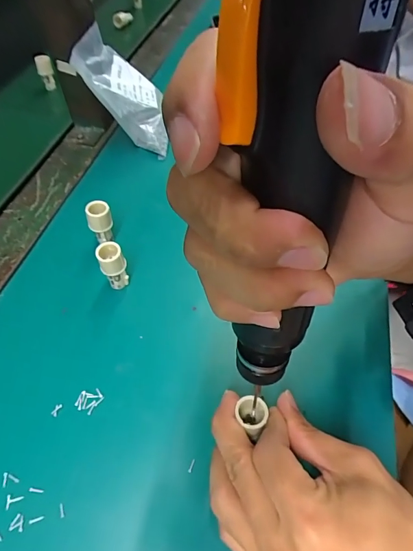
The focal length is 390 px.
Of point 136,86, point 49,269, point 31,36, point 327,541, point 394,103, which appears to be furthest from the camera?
point 31,36

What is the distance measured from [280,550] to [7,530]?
154mm

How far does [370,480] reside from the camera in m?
0.182

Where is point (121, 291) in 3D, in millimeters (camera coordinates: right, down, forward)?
(-69, 13, 320)

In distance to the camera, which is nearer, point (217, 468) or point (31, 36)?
point (217, 468)

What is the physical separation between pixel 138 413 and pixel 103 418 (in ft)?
0.073

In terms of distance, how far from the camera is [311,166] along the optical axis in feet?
0.343

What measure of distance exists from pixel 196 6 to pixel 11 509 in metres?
0.784

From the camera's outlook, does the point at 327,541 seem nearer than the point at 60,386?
Yes

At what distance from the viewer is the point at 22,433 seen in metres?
0.250

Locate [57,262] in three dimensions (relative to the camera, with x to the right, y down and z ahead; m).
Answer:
(-0.129, -0.011, 0.339)

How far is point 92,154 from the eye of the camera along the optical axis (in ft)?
1.422

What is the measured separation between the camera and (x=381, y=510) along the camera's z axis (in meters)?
0.170

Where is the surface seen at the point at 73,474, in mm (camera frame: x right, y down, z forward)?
(-80, 120, 236)

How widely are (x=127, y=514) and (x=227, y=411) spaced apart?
3.30 inches

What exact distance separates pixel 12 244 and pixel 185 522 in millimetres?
264

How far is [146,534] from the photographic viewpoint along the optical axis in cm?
22.0

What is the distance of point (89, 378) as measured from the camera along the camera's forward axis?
273 millimetres

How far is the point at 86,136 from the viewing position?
450mm

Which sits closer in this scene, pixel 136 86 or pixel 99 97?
pixel 99 97

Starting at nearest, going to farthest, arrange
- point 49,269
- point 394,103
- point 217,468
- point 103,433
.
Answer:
point 394,103 → point 217,468 → point 103,433 → point 49,269

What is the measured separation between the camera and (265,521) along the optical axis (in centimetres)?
17.8

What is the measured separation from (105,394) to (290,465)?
136 millimetres
